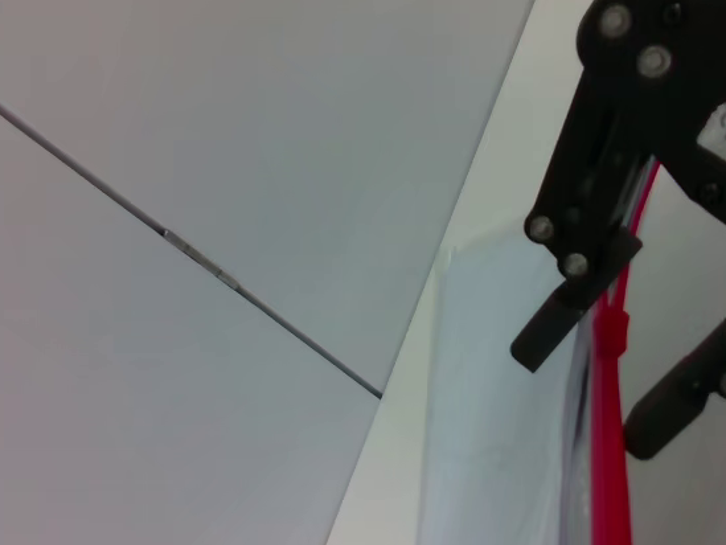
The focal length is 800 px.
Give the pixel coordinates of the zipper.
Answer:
(610, 502)

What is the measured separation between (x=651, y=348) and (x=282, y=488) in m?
0.187

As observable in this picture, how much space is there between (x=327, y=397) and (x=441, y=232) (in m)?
0.129

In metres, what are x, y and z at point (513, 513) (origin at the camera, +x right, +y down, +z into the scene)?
(0.066, 0.106, 0.354)

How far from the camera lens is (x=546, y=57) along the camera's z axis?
0.517 metres

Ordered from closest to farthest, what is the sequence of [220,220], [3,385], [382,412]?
1. [3,385]
2. [220,220]
3. [382,412]

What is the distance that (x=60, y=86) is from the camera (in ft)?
1.048

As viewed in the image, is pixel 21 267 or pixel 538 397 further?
pixel 538 397

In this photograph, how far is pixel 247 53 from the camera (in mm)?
384

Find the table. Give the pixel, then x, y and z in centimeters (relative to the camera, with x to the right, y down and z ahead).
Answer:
[396, 502], at (1.6, 11.4, 39.9)

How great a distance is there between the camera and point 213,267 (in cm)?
37.4

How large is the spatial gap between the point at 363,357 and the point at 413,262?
0.067 meters

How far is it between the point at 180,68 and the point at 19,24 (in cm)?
7.1

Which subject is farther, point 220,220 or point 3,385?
point 220,220

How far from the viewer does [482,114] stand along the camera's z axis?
1.698ft

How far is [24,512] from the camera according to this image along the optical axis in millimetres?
312

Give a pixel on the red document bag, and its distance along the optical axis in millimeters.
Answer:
(501, 474), 369 millimeters

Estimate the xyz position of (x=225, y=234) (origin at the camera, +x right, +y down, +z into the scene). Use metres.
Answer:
(-0.065, -0.018, 0.377)

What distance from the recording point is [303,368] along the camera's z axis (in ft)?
1.352

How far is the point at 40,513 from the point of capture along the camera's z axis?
1.036 feet
